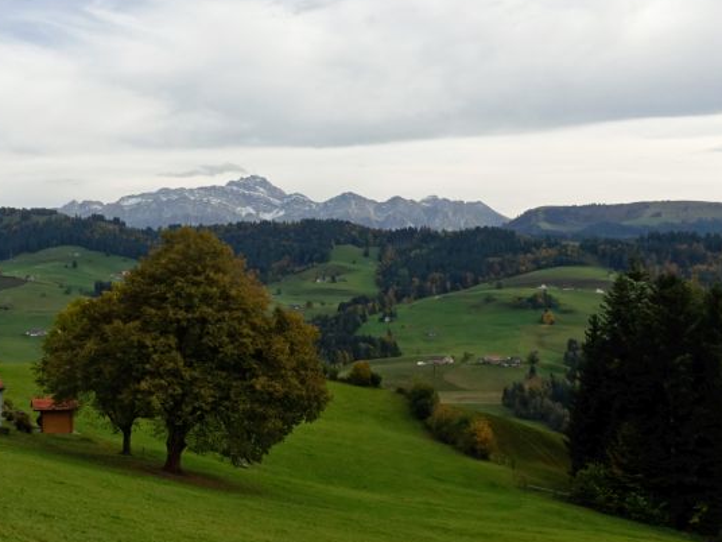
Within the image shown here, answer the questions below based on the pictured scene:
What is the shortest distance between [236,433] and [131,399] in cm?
667

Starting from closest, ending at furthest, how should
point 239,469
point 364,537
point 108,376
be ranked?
point 364,537
point 108,376
point 239,469

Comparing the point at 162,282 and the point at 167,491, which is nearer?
the point at 167,491

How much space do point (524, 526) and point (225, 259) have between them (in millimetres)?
26451

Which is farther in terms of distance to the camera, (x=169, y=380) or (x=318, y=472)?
(x=318, y=472)

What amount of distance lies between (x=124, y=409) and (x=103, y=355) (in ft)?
12.3

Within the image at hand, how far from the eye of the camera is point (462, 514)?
61.1 meters

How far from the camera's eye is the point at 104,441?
69.0 m

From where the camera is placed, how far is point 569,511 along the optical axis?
7215cm

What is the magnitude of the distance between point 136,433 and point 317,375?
2893 centimetres

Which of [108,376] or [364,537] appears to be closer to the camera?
[364,537]

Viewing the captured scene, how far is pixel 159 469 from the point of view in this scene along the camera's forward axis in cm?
5592

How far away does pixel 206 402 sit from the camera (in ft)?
166

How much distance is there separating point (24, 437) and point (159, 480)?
18.2 m

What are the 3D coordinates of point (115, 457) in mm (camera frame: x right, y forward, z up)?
(-16934, 58052, -12924)

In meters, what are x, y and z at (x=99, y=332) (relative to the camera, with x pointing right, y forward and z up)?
(-16.83, 54.18, -3.98)

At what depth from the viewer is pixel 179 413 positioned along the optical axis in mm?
51884

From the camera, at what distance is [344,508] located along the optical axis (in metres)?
54.8

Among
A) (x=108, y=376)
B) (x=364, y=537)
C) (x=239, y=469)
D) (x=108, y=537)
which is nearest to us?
(x=108, y=537)

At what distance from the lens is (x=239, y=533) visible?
37.3m

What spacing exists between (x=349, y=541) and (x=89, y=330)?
24.2 meters

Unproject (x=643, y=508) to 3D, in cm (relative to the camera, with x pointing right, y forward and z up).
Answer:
(2343, 7668, -2015)

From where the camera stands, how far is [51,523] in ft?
100
